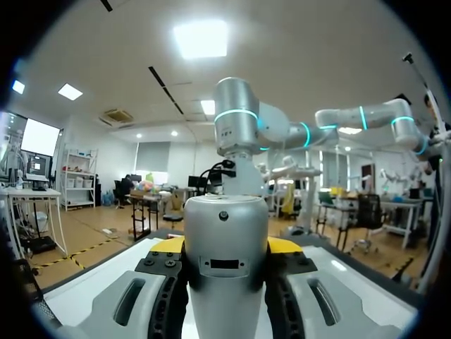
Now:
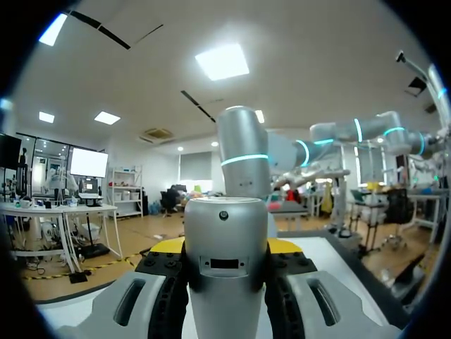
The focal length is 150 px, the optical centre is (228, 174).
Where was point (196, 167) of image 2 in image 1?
[154, 157]
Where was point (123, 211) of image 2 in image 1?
[75, 200]
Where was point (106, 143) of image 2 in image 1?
[66, 122]
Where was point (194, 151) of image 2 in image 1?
[153, 140]
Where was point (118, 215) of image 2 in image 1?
[69, 203]
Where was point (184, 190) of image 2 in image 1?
[139, 180]
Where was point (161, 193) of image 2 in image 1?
[115, 182]
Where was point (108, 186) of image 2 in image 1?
[62, 171]
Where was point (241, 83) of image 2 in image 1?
[215, 67]
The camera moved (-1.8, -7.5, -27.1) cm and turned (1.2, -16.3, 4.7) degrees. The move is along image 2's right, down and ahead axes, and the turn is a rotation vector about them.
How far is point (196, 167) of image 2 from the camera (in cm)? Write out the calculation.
Same point in image 1: (154, 157)
Lens distortion: too large to triangulate
Depth by eye: about 588.8 cm
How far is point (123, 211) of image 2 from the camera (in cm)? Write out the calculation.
Same point in image 1: (75, 200)
Lens distortion: too large to triangulate
Depth by eye: about 380.7 cm
